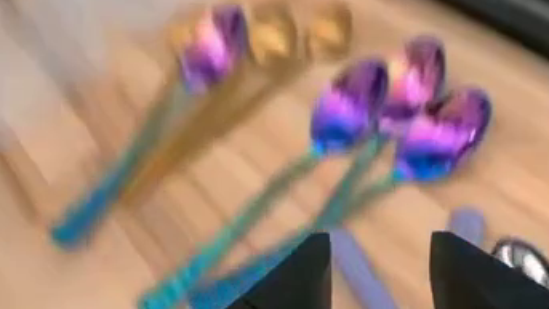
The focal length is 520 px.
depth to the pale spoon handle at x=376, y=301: 258 mm
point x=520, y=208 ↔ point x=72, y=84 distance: 338 mm
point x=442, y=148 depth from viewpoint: 287 mm
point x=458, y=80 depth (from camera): 336 mm
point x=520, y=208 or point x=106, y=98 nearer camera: point x=520, y=208
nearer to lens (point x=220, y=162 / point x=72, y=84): point x=220, y=162
